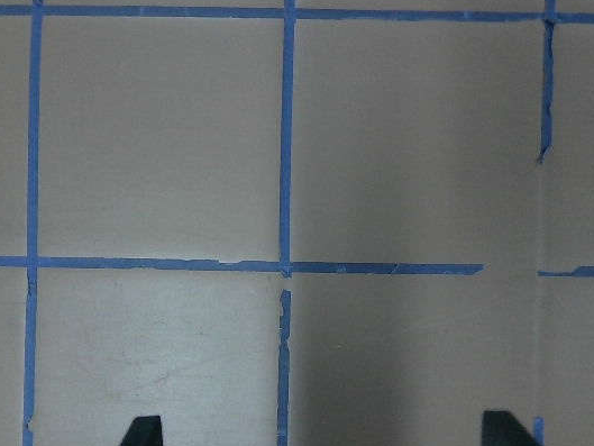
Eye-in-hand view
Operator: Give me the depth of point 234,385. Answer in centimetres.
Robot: 48.7 cm
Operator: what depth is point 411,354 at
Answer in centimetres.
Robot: 49.2 cm
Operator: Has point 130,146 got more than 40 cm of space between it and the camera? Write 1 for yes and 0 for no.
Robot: 1
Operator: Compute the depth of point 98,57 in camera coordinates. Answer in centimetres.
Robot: 49.2 cm
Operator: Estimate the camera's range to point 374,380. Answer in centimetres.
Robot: 49.1 cm
